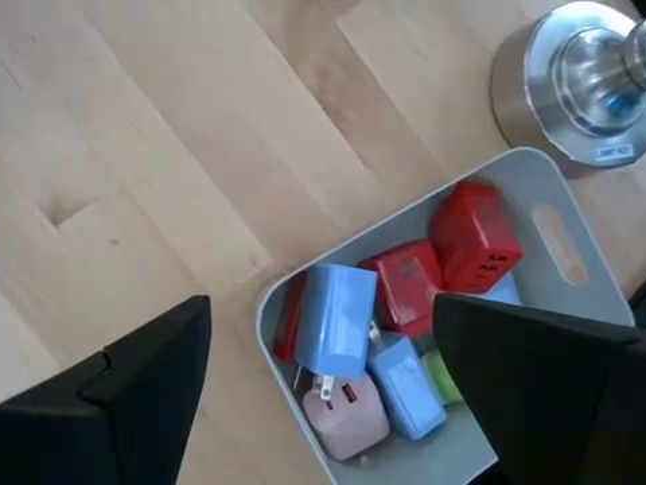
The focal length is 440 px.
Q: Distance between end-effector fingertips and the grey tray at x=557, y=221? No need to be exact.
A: Roughly 22 cm
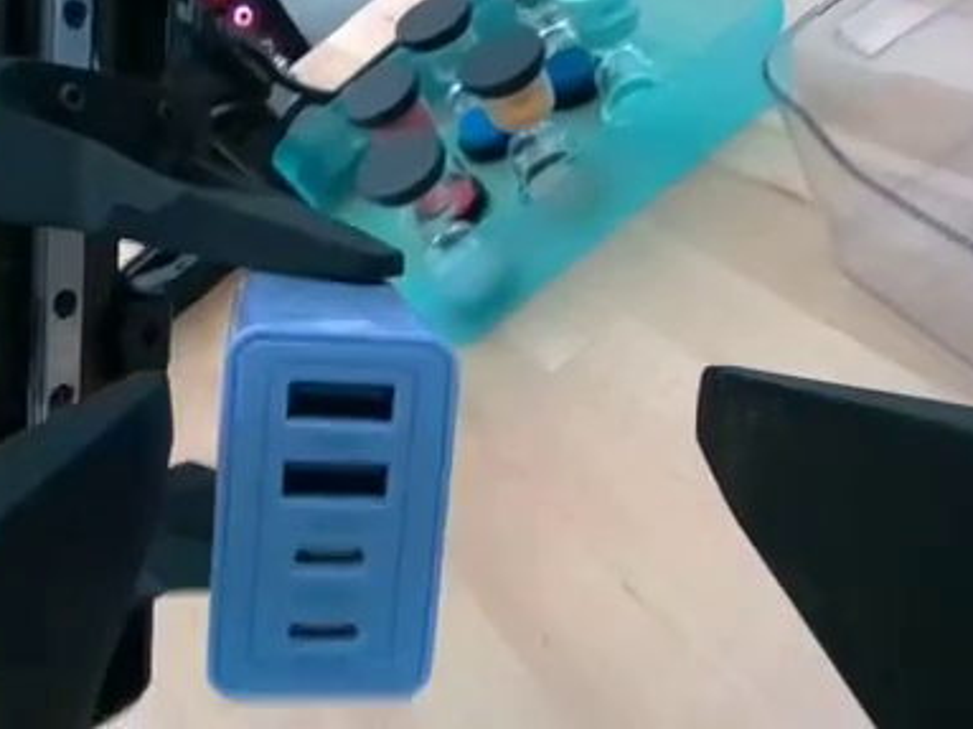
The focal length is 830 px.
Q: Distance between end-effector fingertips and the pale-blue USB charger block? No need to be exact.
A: Roughly 2 cm
